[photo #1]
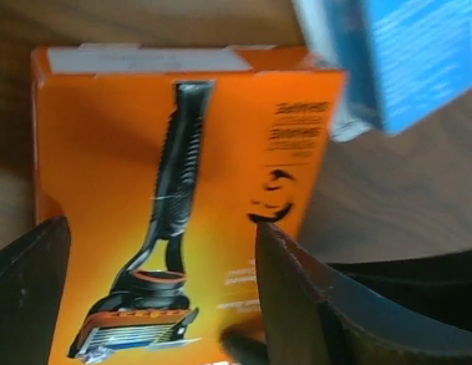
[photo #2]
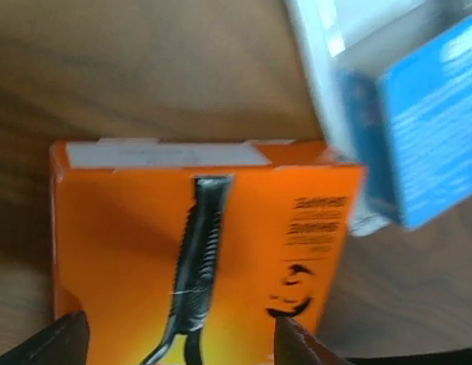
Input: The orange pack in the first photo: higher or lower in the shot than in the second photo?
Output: Higher.
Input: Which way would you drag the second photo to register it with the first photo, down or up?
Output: Up.
